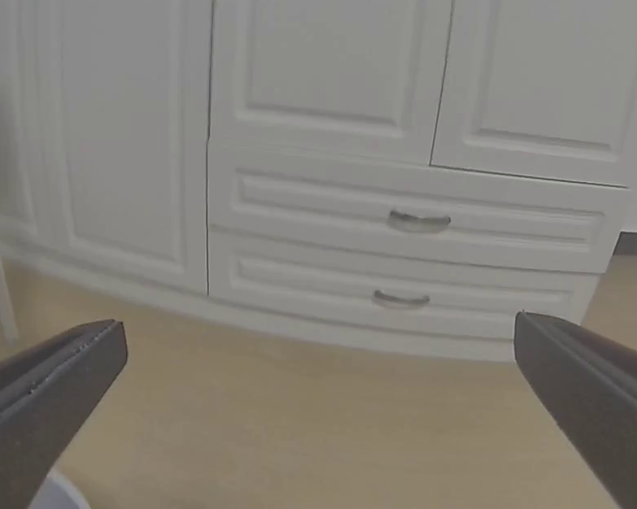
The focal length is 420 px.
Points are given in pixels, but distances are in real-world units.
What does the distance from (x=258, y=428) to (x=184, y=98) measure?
23.79 inches

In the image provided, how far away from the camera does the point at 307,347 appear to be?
3.137 ft

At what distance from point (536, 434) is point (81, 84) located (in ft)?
3.636

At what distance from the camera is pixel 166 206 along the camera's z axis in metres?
0.827

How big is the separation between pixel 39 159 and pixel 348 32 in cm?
72.9

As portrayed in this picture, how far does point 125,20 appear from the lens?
63.5 cm

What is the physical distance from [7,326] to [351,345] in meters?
0.728

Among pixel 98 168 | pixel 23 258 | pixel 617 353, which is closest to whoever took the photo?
pixel 617 353

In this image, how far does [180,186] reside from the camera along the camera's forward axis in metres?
0.797

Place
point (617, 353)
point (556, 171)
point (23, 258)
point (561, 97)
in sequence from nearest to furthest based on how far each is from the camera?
point (617, 353)
point (561, 97)
point (556, 171)
point (23, 258)

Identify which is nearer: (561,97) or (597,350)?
(597,350)

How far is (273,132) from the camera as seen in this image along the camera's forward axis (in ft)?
2.331

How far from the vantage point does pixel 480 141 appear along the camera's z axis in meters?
0.674

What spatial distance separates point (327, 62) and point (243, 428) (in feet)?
2.144

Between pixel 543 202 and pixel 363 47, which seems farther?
pixel 543 202

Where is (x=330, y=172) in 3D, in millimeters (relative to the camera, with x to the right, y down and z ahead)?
(22, -141, 731)

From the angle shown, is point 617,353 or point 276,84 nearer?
point 617,353

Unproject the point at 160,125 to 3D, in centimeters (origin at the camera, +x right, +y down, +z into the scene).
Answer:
(-29.8, -22.8, 73.5)

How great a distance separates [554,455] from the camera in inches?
28.83

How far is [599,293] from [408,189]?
0.826 m

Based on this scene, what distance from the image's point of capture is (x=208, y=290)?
92.8 cm

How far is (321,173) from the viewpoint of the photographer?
73.5cm

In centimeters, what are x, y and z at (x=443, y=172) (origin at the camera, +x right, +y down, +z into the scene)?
(21.7, -13.3, 70.5)
